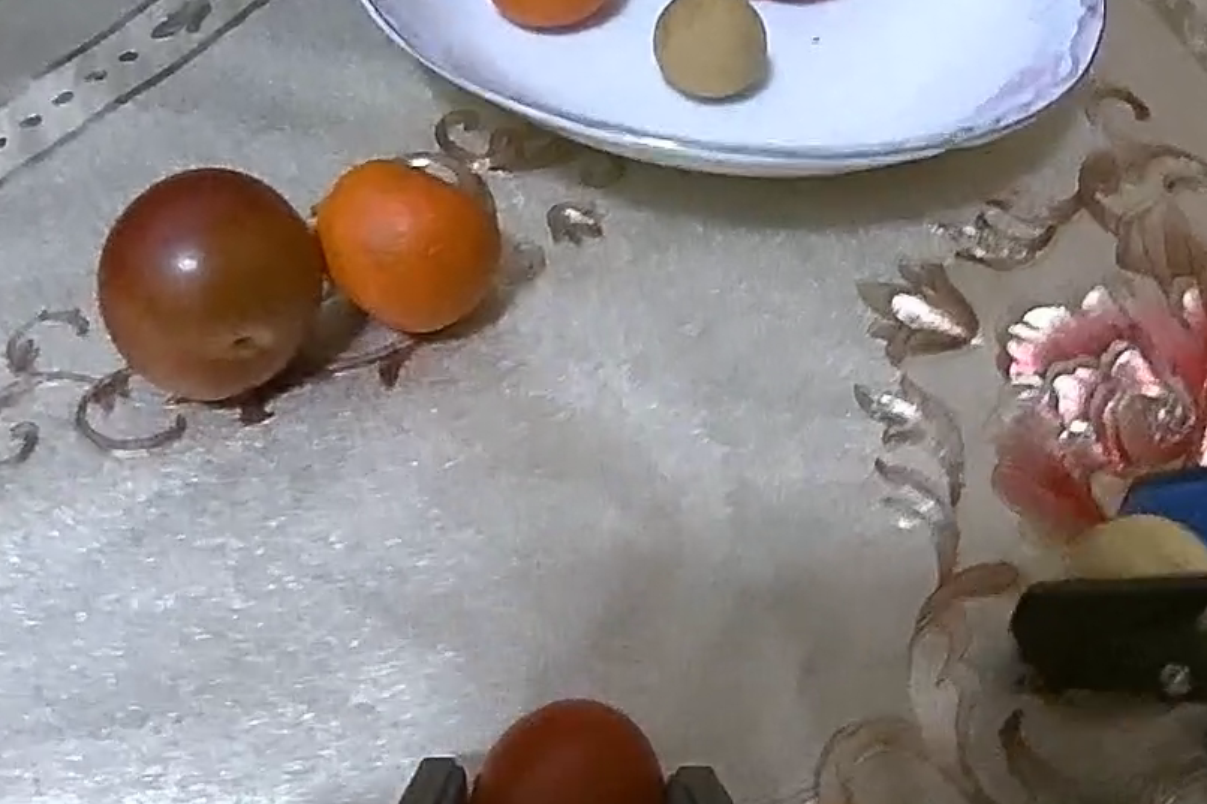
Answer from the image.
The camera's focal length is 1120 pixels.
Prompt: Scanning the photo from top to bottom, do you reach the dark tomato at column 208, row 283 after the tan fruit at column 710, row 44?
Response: yes

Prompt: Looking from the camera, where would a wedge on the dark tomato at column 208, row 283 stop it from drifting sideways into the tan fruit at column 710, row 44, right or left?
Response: right

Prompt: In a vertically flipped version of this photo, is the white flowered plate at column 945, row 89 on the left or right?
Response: right

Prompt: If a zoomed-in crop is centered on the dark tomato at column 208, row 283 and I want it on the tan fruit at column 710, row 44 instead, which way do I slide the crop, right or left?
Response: right

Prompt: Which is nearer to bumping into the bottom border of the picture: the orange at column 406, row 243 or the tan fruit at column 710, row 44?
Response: the orange

